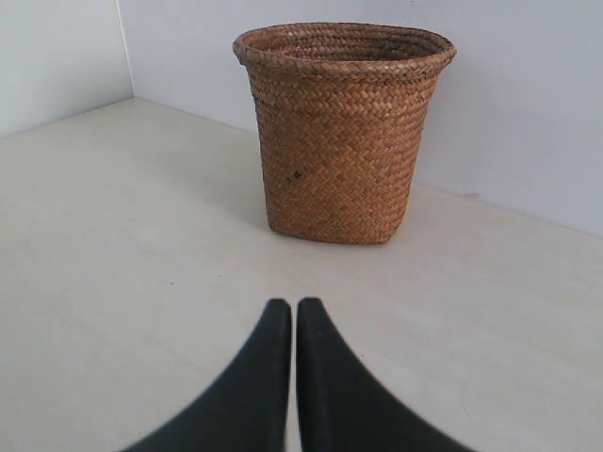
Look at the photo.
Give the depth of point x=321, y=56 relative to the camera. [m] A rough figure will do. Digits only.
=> 0.67
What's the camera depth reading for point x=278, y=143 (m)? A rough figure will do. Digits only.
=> 0.55
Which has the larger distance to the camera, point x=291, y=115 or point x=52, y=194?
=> point x=52, y=194
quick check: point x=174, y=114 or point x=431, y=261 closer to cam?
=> point x=431, y=261
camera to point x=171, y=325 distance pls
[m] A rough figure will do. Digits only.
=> 0.48
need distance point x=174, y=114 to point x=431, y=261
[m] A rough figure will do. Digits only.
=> 0.70
